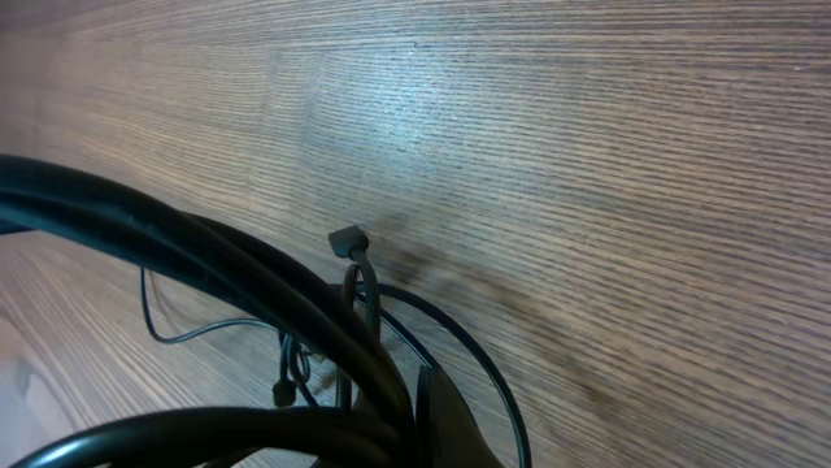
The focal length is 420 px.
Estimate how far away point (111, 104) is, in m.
0.349
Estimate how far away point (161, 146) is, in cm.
30.3
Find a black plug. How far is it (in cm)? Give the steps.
Position in the image: (347, 239)
Opposite edges: (333, 249), (367, 237)
Size in the image = sqrt((367 - 333)**2 + (249 - 237)**2) = 36 px
Real size ~ 1.7 cm
Depth = focal length * real size / size in the image = 420 * 1.7 / 36 = 19.8 cm
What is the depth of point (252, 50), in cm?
25.0
